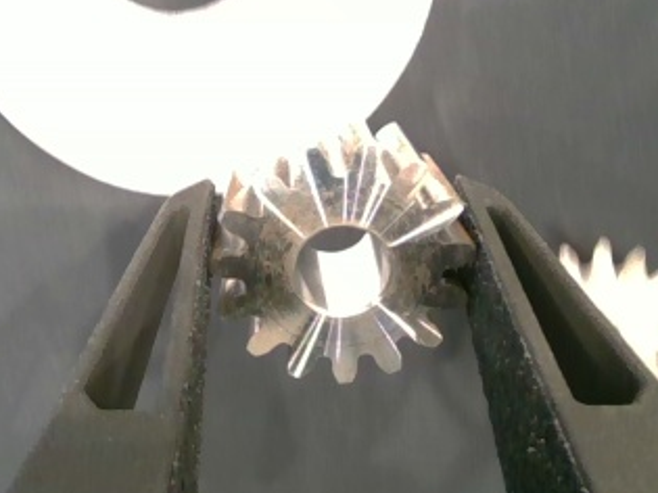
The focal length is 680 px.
Can you see whether the smaller gear located at (310, 326) or the spot at pixel (122, 214) is farther from the camera?
Answer:
spot at pixel (122, 214)
What is the true 3D distance from the spot at pixel (573, 38) to the smaller gear located at (310, 326), in centimeters? Just the number.
Answer:
13.0
If I'm looking through this camera, how far away is the spot at pixel (613, 333), in centimeters? Just the number.
Answer:
8.8
Compute the depth of the spot at pixel (318, 445) in camera coordinates. I need it in centimeters. Just the number.
Answer:
22.6
